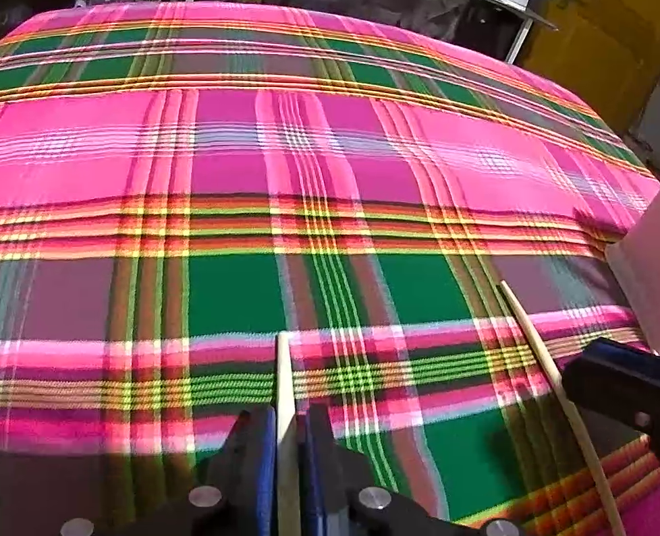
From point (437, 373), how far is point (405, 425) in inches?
1.03

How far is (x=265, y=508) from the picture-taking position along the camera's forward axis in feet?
0.24

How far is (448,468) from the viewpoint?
0.418 feet

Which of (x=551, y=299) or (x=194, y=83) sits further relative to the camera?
(x=194, y=83)

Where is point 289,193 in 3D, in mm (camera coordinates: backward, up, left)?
(-189, 34, 18)

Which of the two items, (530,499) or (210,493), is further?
(530,499)

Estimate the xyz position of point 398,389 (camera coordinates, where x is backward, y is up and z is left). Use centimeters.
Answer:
(-14.2, -4.3, -2.5)

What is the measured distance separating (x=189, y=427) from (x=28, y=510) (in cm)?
6.0

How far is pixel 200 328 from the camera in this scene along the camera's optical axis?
13.7 centimetres

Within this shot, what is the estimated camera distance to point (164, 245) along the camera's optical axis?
15.5 cm

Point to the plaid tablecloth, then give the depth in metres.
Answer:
(164,210), 0.165 metres

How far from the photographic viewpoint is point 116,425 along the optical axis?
0.354 ft

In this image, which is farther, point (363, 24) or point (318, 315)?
point (363, 24)

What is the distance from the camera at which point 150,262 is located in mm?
148

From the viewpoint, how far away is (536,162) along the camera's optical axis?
292mm

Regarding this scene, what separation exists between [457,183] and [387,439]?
159 mm

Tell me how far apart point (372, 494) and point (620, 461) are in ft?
0.50

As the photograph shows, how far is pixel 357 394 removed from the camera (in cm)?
13.7
